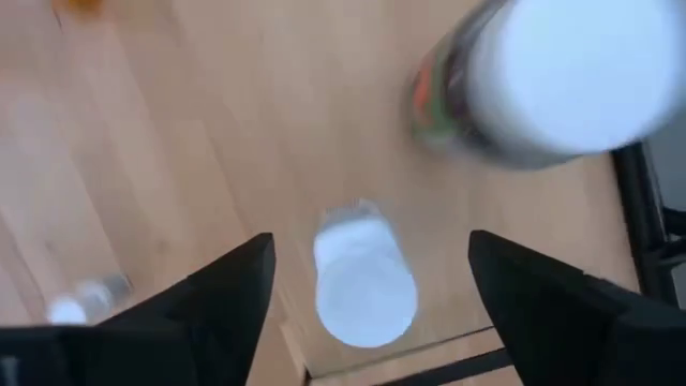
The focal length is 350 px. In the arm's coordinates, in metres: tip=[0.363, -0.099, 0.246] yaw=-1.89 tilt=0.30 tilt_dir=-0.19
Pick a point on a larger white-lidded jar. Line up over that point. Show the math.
Larger white-lidded jar: at (557, 74)
Where the gripper would land: (373, 231)
Gap right in the picture ≈ 0.047 m
Gap up in the picture ≈ 0.052 m
Picture right, in the arm's axes = (cos(yaw), sin(yaw)) = (cos(-1.89), sin(-1.89)) = (-0.314, -0.949)
Picture up, in the arm's axes = (-sin(yaw), cos(yaw)) = (0.949, -0.314)
Move = gap right · picture right + gap up · picture up = 0.047 · (-0.314, -0.949) + 0.052 · (0.949, -0.314) = (0.035, -0.061) m
Goal = tip + move = (0.363, -0.099) + (0.035, -0.061) = (0.398, -0.160) m
Distance to move = √(0.035² + (-0.061)²) = 0.070 m
Lined up before moving (within 0.02 m)? 0.070 ≥ 0.02, so no
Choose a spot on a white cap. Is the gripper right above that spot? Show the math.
White cap: at (364, 281)
Where the gripper would land: (373, 231)
Gap right in the picture ≈ -0.004 m
Gap up in the picture ≈ -0.018 m
Picture right, in the arm's axes = (cos(yaw), sin(yaw)) = (cos(-1.89), sin(-1.89)) = (-0.314, -0.949)
Picture up, in the arm's axes = (-sin(yaw), cos(yaw)) = (0.949, -0.314)
Move = gap right · picture right + gap up · picture up = -0.004 · (-0.314, -0.949) + (-0.018) · (0.949, -0.314) = (-0.016, 0.009) m
Goal = tip + move = (0.363, -0.099) + (-0.016, 0.009) = (0.347, -0.090) m
Distance to move = √((-0.016)² + 0.009²) = 0.018 m
Lined up (within 0.02 m)? 0.018 < 0.02, so yes
